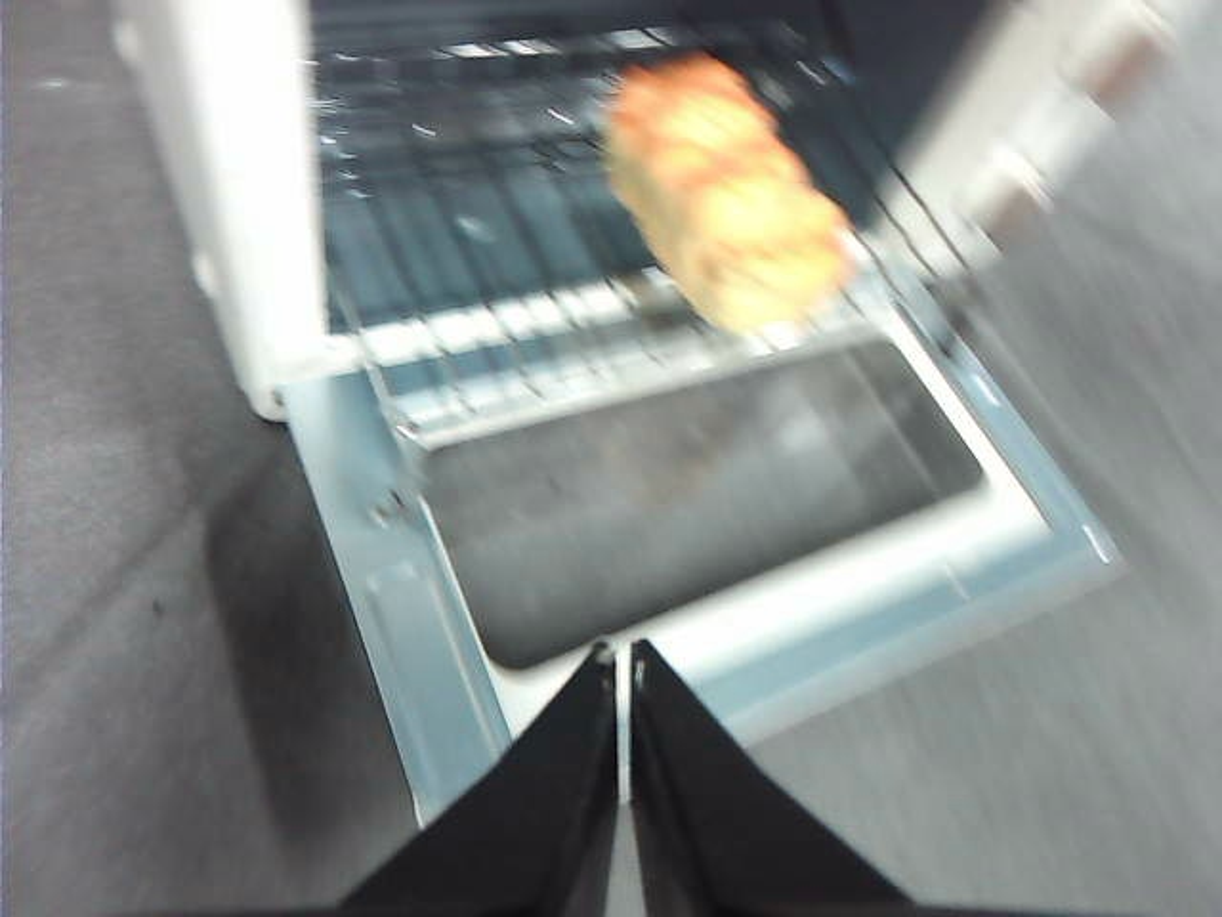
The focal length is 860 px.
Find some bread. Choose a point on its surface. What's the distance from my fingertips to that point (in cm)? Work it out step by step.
Where the fingertips would meet: pixel (624, 634), depth ~ 13.3 cm
Bread: pixel (722, 201), depth ~ 28.8 cm
Forward = object depth - fingertip depth = 28.8 - 13.3 = 15.5 cm
Right of the fingertips ~ 3.2 cm
Down from the fingertips ~ -11.3 cm
Straight-line distance = sqrt(forward**2 + right**2 + down**2) = sqrt(15.5**2 + 3.2**2 + (-11.3)**2) = 19.4 cm
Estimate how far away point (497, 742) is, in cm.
25.6
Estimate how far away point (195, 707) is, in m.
0.276
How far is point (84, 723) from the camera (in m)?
0.266
